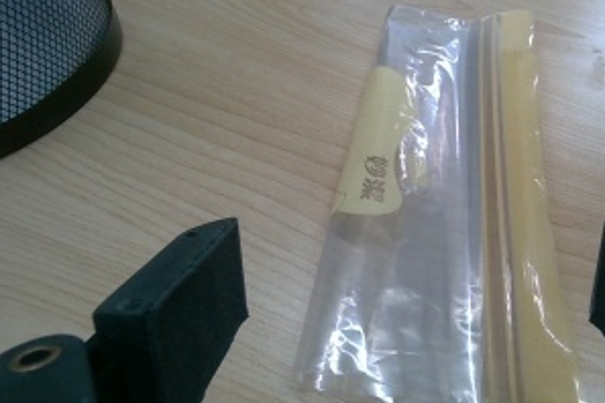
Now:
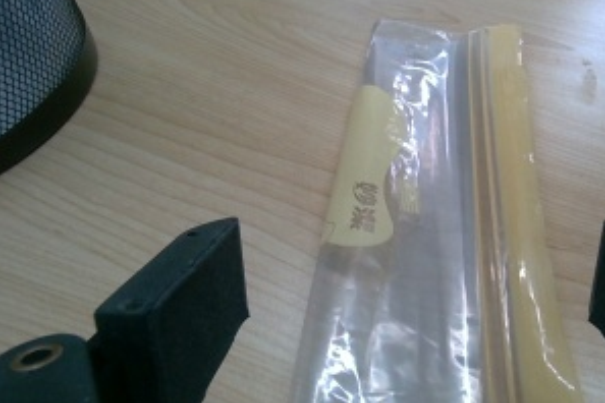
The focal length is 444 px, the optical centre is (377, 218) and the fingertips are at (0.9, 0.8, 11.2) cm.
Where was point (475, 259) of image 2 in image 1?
[480, 233]
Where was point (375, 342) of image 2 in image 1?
[382, 305]
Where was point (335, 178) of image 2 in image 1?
[347, 153]
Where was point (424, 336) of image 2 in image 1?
[429, 302]
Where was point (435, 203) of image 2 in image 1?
[443, 179]
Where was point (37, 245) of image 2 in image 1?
[65, 208]
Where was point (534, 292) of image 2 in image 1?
[536, 264]
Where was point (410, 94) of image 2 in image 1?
[422, 77]
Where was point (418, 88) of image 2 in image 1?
[430, 71]
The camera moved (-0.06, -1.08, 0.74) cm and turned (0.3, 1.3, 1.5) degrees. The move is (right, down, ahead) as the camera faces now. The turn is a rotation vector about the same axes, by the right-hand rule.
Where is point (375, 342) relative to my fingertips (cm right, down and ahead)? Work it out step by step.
Same point in image 1: (382, 305)
Lens distortion: small
Corrected for the turn = (382, 305) rotated by (-0.3, -1.3, -1.5) degrees = (374, 307)
Disparity in y = 307 - 342 = -35 px
Pixels from centre = 307 - 218 = 89 px
Depth = (focal length · move down - pixels from centre · move ahead) / disparity = (444 · (-1.08) - 89 · 0.74) / (-35) = (-479.52 - 65.86) / (-35) = -545.38 / (-35) = 15.6 cm
Right of the camera = (x - centre x) · depth / focal length = (375 - 377) · 15.6 / 444 = -0.1 cm
Down from the camera = (y - centre y) · depth / focal length = (342 - 218) · 15.6 / 444 = 4.4 cm
From the fingertips = (right, down, depth) - fingertips = (-0.1, 4.4, 15.6) - (0.9, 0.8, 11.2) = (-1.0, 3.6, 4.4) cm
Between the fingers? no
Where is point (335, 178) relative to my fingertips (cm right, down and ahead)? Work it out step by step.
Same point in image 1: (347, 153)
Lens distortion: small
Corrected for the turn = (347, 153) rotated by (-0.3, -1.3, -1.5) degrees = (335, 156)
Disparity in y = 156 - 178 = -22 px
Pixels from centre = 156 - 218 = -62 px
Depth = (focal length · move down - pixels from centre · move ahead) / disparity = (444 · (-1.08) - (-62) · 0.74) / (-22) = (-479.52 - (-45.88)) / (-22) = -433.64 / (-22) = 19.7 cm
Right of the camera = (x - centre x) · depth / focal length = (335 - 377) · 19.7 / 444 = -1.9 cm
Down from the camera = (y - centre y) · depth / focal length = (178 - 218) · 19.7 / 444 = -1.8 cm
From the fingertips = (right, down, depth) - fingertips = (-1.9, -1.8, 19.7) - (0.9, 0.8, 11.2) = (-2.8, -2.6, 8.5) cm
Between the fingers? no
